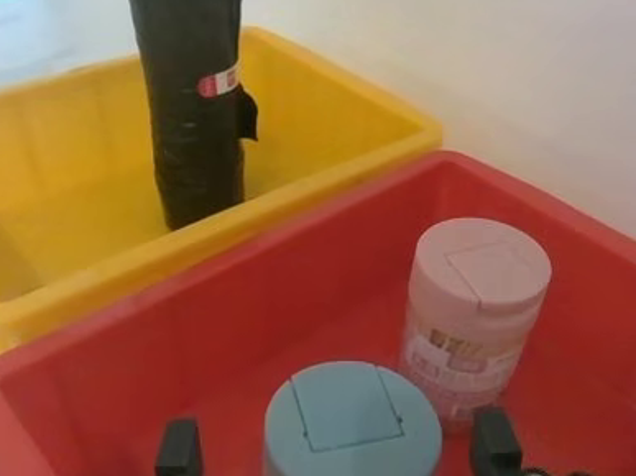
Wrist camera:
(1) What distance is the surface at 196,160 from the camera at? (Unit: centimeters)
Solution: 34 centimeters, roughly.
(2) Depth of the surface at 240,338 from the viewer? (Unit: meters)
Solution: Looks like 0.28 meters.
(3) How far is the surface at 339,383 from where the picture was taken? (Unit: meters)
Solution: About 0.19 meters.
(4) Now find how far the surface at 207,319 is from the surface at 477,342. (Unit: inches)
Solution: The distance is about 4 inches.
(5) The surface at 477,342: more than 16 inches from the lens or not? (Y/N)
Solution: N
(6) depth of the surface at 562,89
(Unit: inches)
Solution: The surface at 562,89 sits about 14 inches away.
